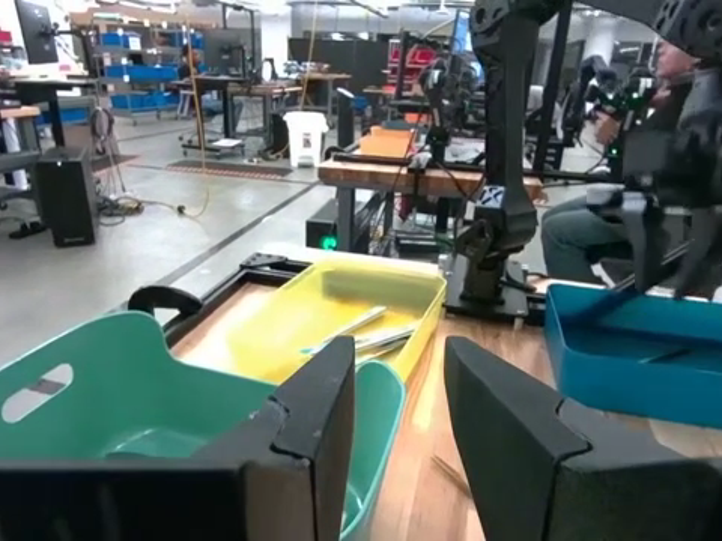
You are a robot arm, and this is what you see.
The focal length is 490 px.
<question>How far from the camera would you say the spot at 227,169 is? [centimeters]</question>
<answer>521.3cm from the camera.</answer>
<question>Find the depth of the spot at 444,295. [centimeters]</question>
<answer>That's 68.8cm.</answer>
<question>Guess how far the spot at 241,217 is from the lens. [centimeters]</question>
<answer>Its depth is about 379.5cm.</answer>
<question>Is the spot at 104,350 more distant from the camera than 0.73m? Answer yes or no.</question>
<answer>no</answer>
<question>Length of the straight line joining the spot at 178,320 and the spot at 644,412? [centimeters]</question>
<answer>It comes to 54.8cm.</answer>
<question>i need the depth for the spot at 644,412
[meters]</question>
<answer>0.499m or so.</answer>
